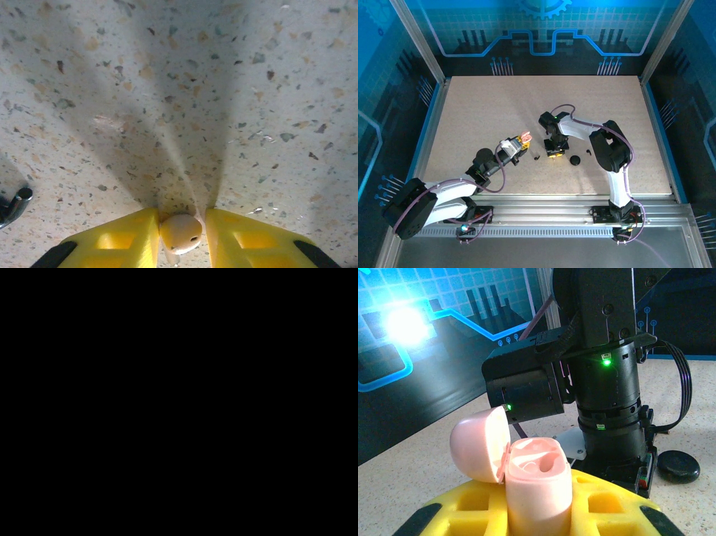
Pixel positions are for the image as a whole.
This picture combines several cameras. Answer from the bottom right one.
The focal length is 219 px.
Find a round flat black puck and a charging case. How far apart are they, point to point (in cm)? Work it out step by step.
Round flat black puck: at (678, 466), depth ~ 27.4 cm
Charging case: at (538, 494), depth ~ 5.7 cm
Offset across the image ~ 18.9 cm
Depth offset = 27.4 - 5.7 = 21.7 cm
Total distance = sqrt(offset across the image**2 + depth offset**2) = sqrt(18.9**2 + 21.7**2) = 28.8 cm
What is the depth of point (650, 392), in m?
0.478
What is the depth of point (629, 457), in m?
0.191
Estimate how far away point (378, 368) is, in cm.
48.8
